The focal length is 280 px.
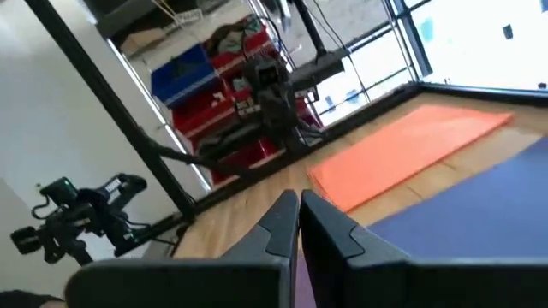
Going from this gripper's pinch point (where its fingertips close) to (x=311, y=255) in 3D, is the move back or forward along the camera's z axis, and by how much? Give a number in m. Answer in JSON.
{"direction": "back", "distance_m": 0.024}

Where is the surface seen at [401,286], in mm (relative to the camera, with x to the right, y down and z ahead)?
(18, 18, 39)

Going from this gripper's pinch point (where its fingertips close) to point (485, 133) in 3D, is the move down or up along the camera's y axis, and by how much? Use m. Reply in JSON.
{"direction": "up", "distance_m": 0.052}

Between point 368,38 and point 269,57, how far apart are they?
7.992 ft

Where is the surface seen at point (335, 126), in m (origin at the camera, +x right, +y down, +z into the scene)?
(0.163, -0.077, 0.744)

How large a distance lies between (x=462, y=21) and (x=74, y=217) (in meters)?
3.288

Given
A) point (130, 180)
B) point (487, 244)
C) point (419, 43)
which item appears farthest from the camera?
point (419, 43)

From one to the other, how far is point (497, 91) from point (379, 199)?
0.301 metres

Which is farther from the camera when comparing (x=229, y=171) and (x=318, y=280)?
(x=229, y=171)

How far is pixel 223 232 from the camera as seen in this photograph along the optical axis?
23.11 inches

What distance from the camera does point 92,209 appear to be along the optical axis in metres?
0.714

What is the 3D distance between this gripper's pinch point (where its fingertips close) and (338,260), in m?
0.048

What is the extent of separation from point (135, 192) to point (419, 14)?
2.882m

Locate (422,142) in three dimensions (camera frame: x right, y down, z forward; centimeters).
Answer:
(26.2, -2.2, 48.8)

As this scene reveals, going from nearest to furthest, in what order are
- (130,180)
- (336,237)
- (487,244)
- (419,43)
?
(336,237) < (487,244) < (130,180) < (419,43)

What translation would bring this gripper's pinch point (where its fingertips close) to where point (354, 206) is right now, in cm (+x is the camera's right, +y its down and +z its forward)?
(11.4, 6.1, 31.8)

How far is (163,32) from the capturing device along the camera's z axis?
2.005 m

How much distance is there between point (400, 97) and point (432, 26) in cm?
248.6

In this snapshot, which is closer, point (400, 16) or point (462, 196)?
point (462, 196)

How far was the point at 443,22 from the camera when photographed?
2.608 metres

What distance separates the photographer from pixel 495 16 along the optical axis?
100.48 inches

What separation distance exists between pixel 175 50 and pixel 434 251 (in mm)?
2160

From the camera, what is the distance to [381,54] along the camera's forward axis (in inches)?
106.95

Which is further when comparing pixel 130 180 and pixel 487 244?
pixel 130 180

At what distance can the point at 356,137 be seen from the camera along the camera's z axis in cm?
66.7

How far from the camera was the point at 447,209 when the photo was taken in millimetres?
328

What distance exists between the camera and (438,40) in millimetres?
2655
